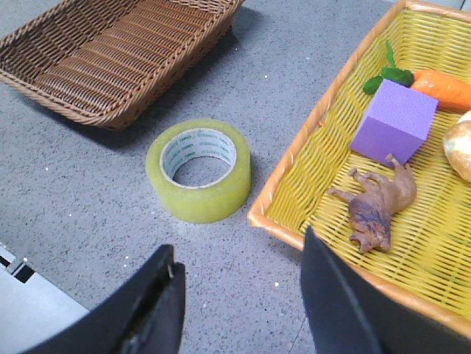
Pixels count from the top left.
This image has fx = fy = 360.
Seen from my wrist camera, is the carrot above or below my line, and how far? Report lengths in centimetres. Nudge it 0.5 centimeters up.
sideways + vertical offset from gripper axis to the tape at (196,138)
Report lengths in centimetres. You'd move 4.7 centimeters left and 4.4 centimeters down.
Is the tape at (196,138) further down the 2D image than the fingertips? No.
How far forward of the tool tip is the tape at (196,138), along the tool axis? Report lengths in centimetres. Roughly 30.8 centimeters ahead of the tips.
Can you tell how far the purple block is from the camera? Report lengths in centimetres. 36.5 centimeters, roughly.
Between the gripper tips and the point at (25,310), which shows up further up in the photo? The gripper tips are further up in the photo.
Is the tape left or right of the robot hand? Should be left.
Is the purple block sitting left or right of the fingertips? Right for the purple block.
